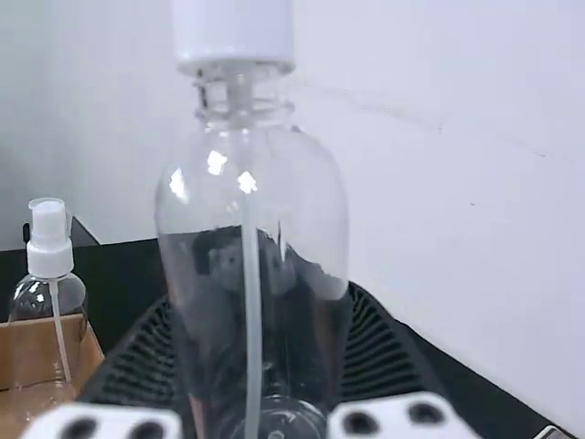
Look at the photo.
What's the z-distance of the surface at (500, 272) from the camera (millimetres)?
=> roughly 425 millimetres
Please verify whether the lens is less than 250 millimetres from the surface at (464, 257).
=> no
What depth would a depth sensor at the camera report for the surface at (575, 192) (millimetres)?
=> roughly 364 millimetres
